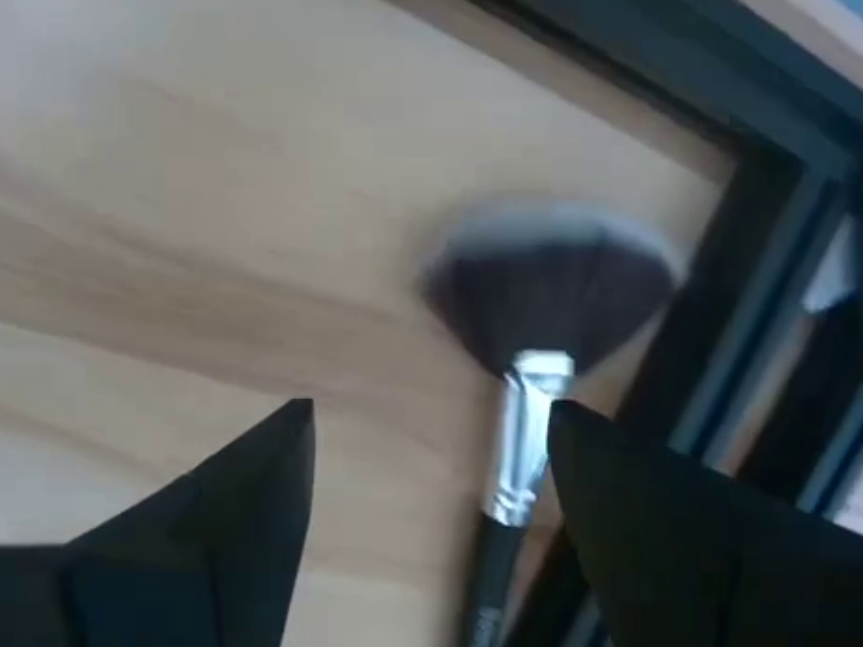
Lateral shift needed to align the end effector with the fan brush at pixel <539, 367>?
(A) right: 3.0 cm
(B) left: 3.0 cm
A
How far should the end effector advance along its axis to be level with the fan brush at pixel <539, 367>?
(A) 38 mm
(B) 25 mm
A
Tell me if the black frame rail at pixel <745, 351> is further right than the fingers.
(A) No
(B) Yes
B
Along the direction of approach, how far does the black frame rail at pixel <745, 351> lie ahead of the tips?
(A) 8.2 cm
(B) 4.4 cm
B
